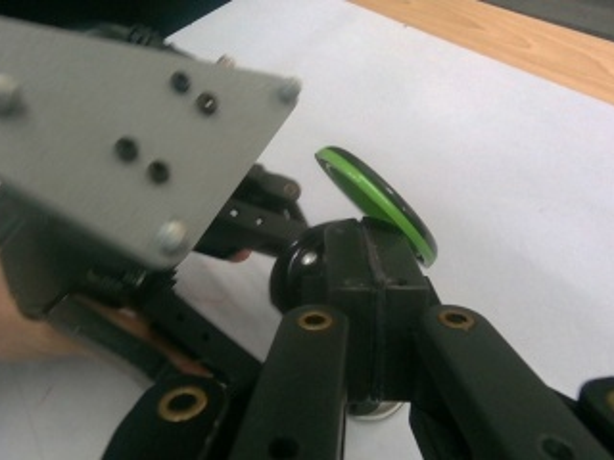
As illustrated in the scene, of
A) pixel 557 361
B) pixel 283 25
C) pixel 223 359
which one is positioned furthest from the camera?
pixel 283 25

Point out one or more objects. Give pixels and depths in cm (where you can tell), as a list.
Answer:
- green disc [380,204]: 11.7 cm
- black cap [300,269]

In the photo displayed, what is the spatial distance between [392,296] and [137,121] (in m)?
0.061

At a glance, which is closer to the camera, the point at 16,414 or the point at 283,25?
the point at 16,414

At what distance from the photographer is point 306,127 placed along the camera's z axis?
1.033ft

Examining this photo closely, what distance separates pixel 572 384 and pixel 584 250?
0.242ft

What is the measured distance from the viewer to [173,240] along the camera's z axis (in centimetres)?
6.7

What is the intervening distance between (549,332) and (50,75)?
0.216 m

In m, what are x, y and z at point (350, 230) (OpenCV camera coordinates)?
(0.013, 0.000, 0.121)

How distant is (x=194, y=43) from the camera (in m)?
0.417

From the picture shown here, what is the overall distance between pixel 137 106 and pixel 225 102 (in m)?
0.017

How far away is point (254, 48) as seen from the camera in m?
0.392

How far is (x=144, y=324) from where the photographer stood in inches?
4.12

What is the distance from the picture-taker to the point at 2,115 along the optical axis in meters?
0.062

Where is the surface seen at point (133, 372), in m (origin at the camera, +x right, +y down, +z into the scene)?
(-0.041, 0.033, 0.099)

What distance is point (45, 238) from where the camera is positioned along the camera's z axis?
9.4cm

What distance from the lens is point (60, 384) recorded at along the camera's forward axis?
23.2 cm

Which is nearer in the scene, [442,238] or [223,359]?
[223,359]
